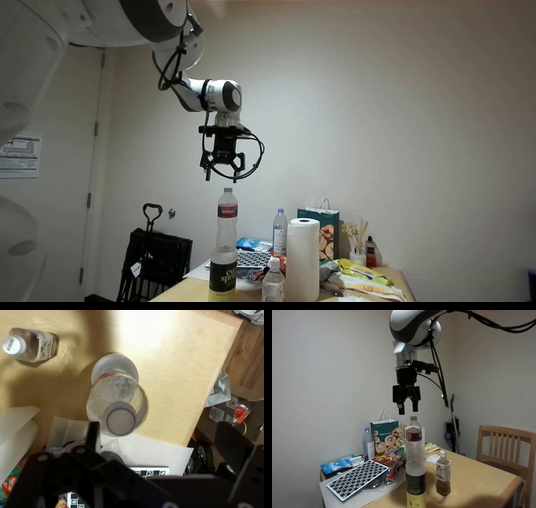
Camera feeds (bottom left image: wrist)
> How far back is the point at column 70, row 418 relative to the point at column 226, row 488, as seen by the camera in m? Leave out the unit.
0.510
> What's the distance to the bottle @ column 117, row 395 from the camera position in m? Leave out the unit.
0.197
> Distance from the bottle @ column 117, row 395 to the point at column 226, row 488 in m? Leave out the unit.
0.126
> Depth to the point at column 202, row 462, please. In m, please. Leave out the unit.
1.501
